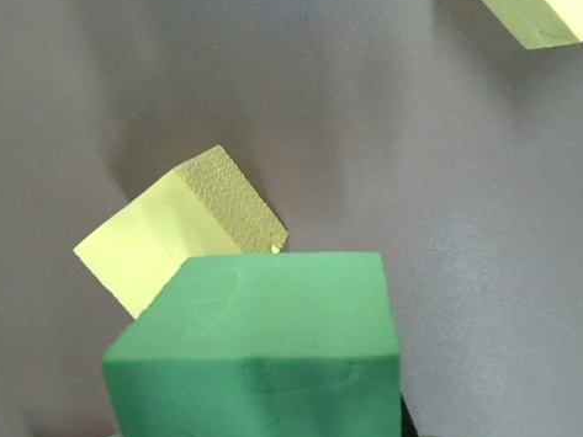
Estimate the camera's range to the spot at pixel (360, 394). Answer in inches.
3.6 in

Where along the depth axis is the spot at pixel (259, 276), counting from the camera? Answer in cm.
13.1 cm

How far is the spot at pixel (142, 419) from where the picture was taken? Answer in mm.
99 mm

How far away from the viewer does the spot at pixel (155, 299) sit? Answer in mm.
123 mm

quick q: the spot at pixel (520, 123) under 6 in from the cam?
No

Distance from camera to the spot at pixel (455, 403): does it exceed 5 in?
Yes

